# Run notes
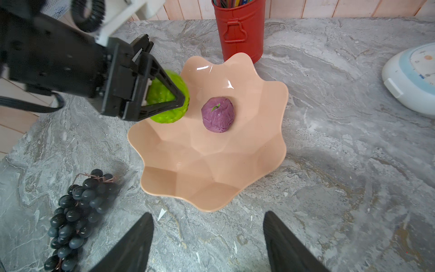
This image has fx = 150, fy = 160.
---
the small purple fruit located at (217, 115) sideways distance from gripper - 1.9 cm right
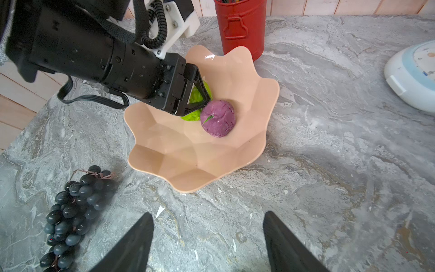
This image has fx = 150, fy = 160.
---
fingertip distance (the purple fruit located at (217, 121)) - 15.1 cm
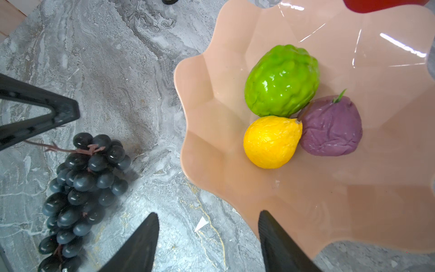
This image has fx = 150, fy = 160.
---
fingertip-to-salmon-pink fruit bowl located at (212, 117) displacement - 0.8 cm right, 2.1 cm up, 10.7 cm forward
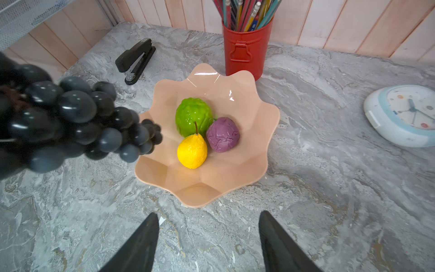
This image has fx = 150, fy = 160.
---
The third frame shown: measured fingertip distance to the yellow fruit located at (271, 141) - 8.8 cm
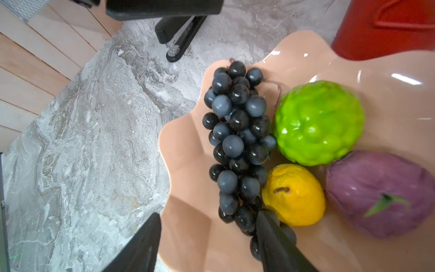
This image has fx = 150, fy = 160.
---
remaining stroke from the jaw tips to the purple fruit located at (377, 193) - 0.7 cm
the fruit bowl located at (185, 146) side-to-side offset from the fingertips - 2.3 cm left
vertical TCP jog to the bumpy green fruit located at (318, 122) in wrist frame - 4.4 cm up
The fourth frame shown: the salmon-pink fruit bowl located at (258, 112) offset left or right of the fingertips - 9.4 cm right
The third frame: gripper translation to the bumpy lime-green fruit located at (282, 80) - 7.0 cm right, 6.6 cm up, 8.0 cm forward
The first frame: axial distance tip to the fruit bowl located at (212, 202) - 6.5 cm
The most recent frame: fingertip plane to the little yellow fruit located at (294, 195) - 2.2 cm
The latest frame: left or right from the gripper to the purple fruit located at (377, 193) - right
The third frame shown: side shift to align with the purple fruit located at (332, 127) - 11.3 cm right
